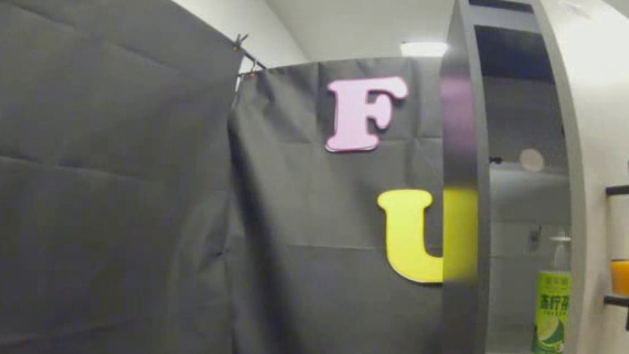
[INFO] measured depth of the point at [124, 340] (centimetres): 65
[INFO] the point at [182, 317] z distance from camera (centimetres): 86
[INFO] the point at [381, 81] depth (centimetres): 128
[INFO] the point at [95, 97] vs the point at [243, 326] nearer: point at [95, 97]
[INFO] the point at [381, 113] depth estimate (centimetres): 123
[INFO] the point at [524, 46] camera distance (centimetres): 53
